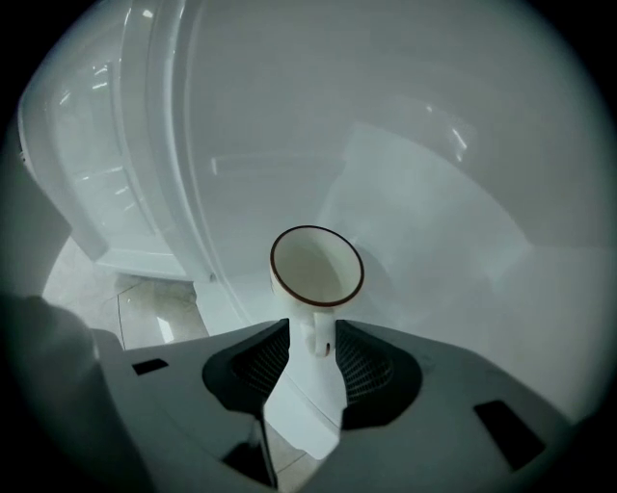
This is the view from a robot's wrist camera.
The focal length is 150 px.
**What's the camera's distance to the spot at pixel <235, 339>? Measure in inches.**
around 2.4 inches

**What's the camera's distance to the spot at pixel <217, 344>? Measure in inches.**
around 2.2 inches

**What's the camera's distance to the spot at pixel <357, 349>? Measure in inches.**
around 2.7 inches

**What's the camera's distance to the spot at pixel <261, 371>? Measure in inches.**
around 2.4 inches

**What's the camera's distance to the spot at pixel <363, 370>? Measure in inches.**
around 2.5 inches

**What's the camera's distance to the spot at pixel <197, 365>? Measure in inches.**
around 1.5 inches

